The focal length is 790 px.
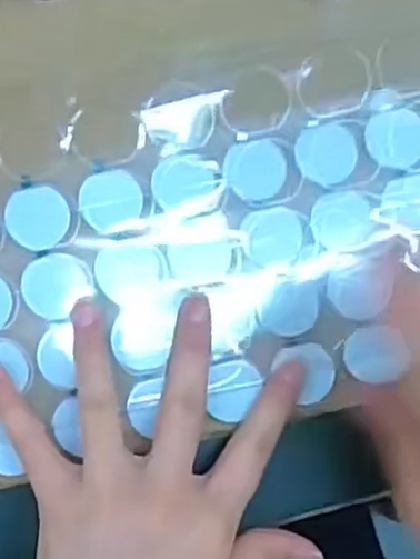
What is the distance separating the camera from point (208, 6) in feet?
1.09

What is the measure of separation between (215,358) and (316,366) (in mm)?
40

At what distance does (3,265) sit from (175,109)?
90mm

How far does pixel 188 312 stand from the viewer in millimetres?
306

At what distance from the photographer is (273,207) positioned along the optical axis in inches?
12.71

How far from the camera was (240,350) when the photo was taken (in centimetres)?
31.4

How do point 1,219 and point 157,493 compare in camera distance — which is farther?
point 1,219

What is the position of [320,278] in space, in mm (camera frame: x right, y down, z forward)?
(43, 0, 322)

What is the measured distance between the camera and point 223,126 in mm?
322

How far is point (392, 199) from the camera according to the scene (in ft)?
1.08

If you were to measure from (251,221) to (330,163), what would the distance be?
3.9 cm

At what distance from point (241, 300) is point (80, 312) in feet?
0.21

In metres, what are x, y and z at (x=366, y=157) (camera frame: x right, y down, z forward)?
(0.061, -0.047, 0.332)

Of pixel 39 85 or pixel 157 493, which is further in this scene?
pixel 39 85

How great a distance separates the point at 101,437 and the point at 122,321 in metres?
0.05

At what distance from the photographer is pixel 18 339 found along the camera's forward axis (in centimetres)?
29.9

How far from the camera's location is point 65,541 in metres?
0.26

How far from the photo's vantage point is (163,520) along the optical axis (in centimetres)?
26.6

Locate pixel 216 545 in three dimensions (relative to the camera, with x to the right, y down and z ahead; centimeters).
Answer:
(0.3, 9.3, 27.2)

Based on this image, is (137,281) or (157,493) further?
(137,281)
